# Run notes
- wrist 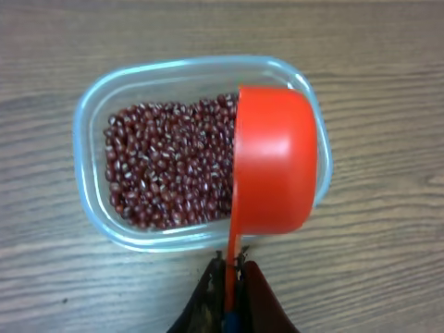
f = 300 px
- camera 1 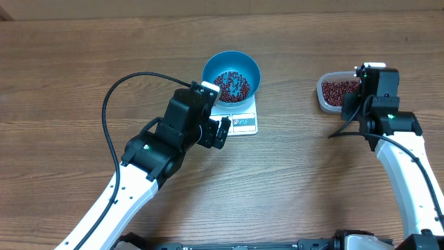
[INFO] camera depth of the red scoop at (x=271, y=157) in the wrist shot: 0.095 m.
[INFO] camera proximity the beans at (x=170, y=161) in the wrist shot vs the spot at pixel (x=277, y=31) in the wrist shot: The beans at (x=170, y=161) in the wrist shot.
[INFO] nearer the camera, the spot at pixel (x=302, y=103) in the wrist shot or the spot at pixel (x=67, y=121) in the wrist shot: The spot at pixel (x=302, y=103) in the wrist shot.
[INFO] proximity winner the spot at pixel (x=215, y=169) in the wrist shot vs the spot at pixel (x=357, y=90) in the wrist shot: The spot at pixel (x=215, y=169) in the wrist shot.
